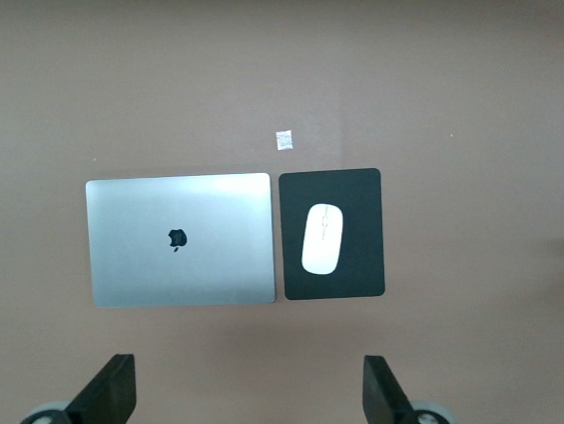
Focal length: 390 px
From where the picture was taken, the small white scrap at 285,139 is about 62 cm away.
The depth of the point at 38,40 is 62 cm.
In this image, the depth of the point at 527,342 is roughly 63 cm.
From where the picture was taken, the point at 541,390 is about 63 cm away.
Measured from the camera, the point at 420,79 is 61 cm away.
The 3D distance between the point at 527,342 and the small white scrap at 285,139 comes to 51 cm.
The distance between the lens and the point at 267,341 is 64 cm.
